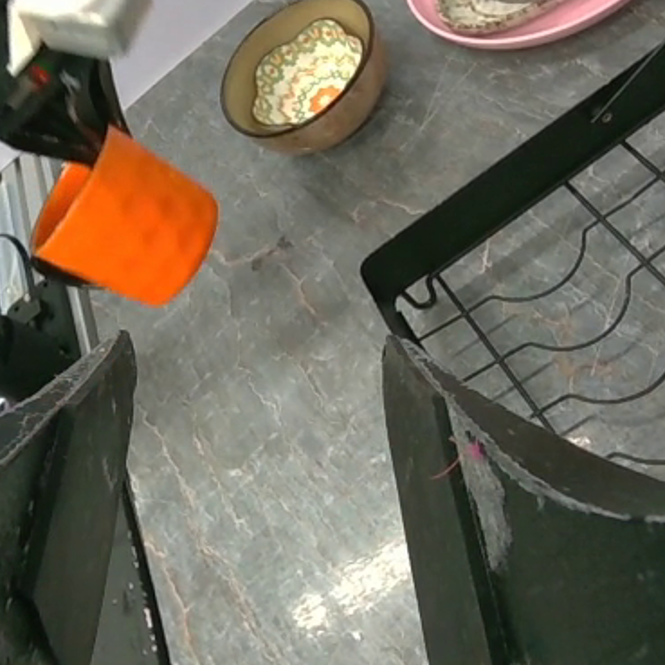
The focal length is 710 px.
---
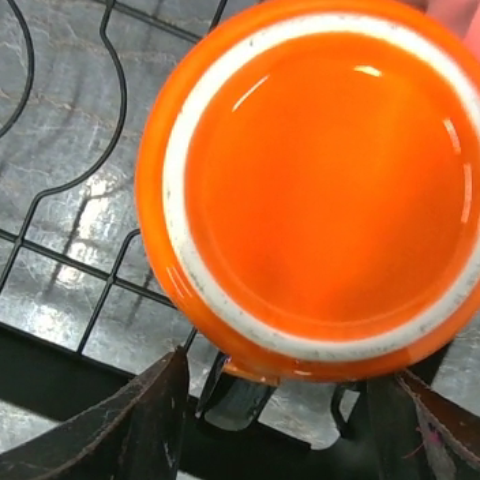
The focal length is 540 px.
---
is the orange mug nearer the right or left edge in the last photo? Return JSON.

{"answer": "right"}

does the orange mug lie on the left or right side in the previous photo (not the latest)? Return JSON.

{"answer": "left"}

